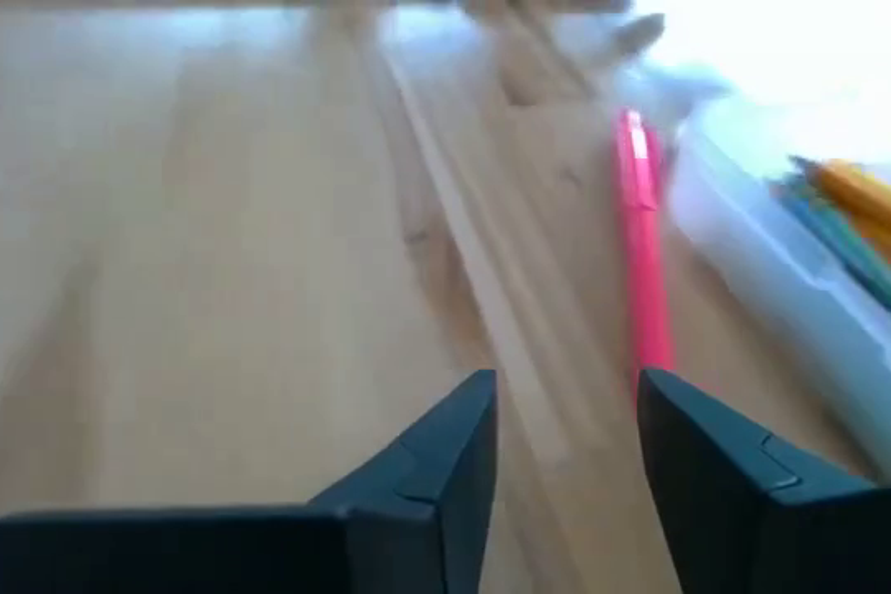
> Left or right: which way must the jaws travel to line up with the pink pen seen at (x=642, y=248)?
right
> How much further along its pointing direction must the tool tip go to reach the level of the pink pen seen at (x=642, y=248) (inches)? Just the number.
2.5
